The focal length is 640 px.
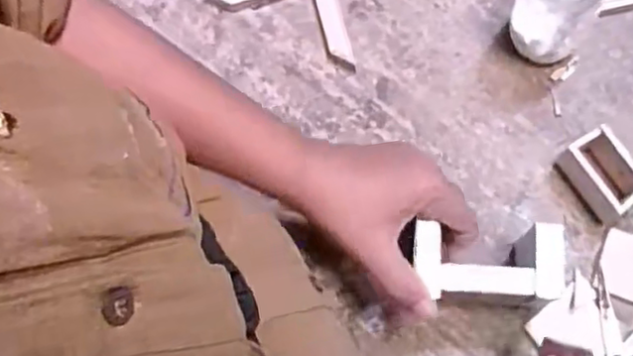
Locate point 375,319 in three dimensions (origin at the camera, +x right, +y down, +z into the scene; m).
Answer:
(0.045, 0.107, 0.477)

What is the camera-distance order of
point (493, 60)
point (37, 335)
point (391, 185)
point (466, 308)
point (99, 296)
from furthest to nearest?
point (493, 60)
point (466, 308)
point (391, 185)
point (99, 296)
point (37, 335)

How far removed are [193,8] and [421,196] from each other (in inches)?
11.64

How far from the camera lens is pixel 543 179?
0.488 meters

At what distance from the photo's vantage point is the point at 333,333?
351 millimetres

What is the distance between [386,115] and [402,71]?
0.041 metres

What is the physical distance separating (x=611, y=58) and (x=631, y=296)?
0.202m

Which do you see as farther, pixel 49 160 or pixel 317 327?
pixel 317 327

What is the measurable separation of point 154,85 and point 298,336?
0.161 meters

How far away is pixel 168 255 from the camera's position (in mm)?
241

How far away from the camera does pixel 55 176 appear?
21.7 cm

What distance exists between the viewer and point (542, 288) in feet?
1.275

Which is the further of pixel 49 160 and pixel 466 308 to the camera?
pixel 466 308

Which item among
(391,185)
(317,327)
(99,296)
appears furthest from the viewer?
(391,185)

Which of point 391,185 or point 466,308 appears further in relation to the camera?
point 466,308

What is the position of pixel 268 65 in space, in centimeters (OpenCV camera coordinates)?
(-3.7, -9.3, 54.8)

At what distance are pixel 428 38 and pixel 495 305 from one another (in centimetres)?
22.9

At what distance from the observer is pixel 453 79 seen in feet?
1.713

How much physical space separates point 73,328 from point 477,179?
35.9 centimetres

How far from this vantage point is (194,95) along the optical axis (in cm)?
38.3

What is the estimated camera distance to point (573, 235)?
18.67 inches

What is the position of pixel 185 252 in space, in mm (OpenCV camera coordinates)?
(-47, 28, 247)

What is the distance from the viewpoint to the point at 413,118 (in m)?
0.517
